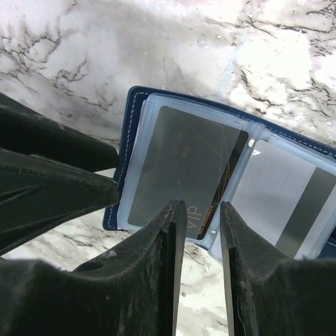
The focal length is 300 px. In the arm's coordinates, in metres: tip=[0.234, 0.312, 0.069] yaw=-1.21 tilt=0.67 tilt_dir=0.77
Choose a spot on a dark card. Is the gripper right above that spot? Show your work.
Dark card: pixel (183, 150)
Going straight down, the gripper lands at: (222, 184)
Gap right in the image: about -0.022 m
Gap up in the image: about 0.021 m
Image right, in the arm's axes = (cos(yaw), sin(yaw)) = (cos(-1.21), sin(-1.21)) = (0.353, -0.936)
Image up, in the arm's axes = (-sin(yaw), cos(yaw)) = (0.936, 0.353)
Move = gap right * image right + gap up * image up = -0.022 * (0.353, -0.936) + 0.021 * (0.936, 0.353) = (0.012, 0.028) m
Target = tip + move = (0.234, 0.312) + (0.012, 0.028) = (0.246, 0.340) m
Distance to move = sqrt(0.012^2 + 0.028^2) = 0.030 m
Lined up (within 0.02 m)? 0.030 >= 0.02, so no
